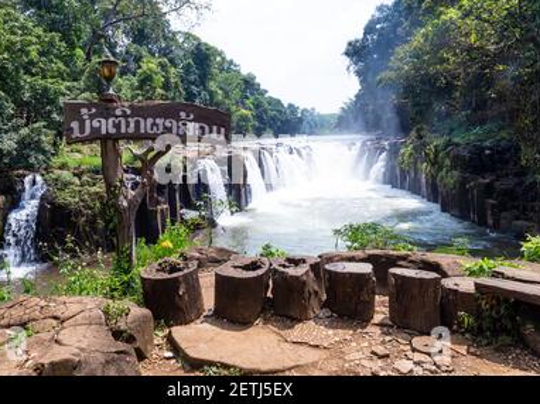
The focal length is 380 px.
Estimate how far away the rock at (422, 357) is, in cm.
298.0
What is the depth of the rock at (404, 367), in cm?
291.0
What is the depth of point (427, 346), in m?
3.150
